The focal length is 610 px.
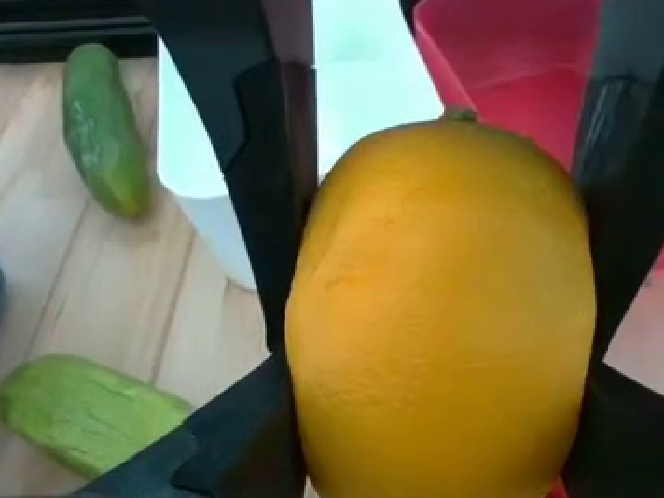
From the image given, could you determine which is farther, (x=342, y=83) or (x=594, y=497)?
(x=342, y=83)

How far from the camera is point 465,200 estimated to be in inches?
3.46

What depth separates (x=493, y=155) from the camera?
93 mm

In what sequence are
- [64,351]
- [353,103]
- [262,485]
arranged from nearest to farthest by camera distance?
1. [262,485]
2. [64,351]
3. [353,103]

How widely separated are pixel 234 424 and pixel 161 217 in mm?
301

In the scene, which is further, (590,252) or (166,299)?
(166,299)

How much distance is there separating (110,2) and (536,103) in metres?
0.339

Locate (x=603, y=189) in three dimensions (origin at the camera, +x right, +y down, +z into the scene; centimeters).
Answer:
(4.2, -0.9, 9.2)

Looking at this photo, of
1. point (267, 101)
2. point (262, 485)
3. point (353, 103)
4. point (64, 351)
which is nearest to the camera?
point (262, 485)

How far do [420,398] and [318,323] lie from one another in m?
0.018

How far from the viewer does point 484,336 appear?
0.268 ft

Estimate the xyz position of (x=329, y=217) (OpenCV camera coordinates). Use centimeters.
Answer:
(0.0, -0.5, 9.5)

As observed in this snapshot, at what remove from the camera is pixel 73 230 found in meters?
0.363

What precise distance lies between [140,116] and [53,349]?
0.584ft

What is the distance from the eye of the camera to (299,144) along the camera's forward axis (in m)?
0.101

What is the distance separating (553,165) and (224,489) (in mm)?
70

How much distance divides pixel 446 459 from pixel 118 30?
1.495ft

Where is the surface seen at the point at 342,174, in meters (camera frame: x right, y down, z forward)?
(0.002, -0.012, 0.099)

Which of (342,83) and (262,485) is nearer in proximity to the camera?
(262,485)

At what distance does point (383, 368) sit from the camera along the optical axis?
0.271 ft

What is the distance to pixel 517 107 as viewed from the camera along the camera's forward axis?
0.383 m

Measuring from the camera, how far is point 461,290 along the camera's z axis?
0.083 m

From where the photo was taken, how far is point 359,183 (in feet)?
0.310
